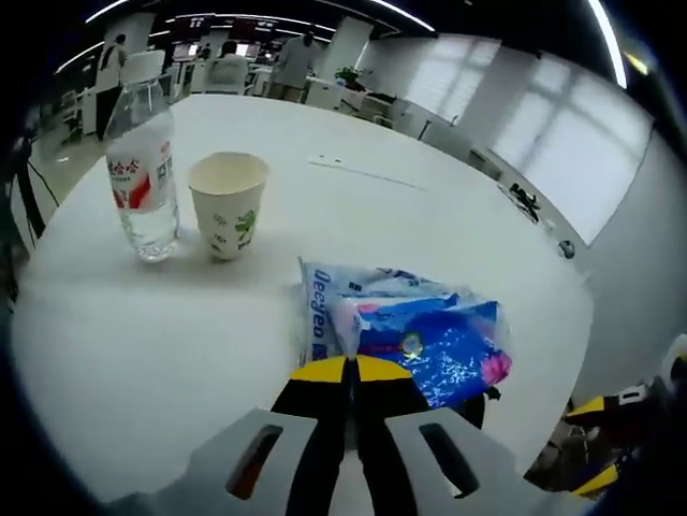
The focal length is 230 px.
Q: What's the depth to the spot at pixel (x=524, y=237)?
A: 0.67 m
Q: How much distance separates the camera from the spot at pixel (x=446, y=80)?
A: 2.70 m
Q: What's the distance to the spot at pixel (x=503, y=316) from the camera position?
A: 0.16 m
